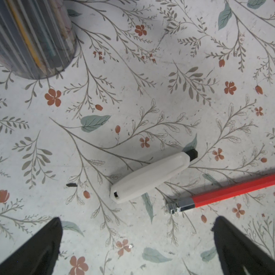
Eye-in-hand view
Operator: Tell me how far into the scene the red-sleeved hex key near column 243, row 188 sits, measured from the camera.
a: 9.6 centimeters
b: 16.7 centimeters
c: 5.5 centimeters
d: 29.1 centimeters
Robot: b
Operator: Let me know whether pixel column 231, row 181 is farther from the camera than 10 centimeters.
a: Yes
b: No
Robot: a
Operator: how far apart pixel column 96, row 43 and the red-sleeved hex key near column 243, row 188
a: 22.5 centimeters
b: 10.8 centimeters
c: 5.2 centimeters
Robot: a
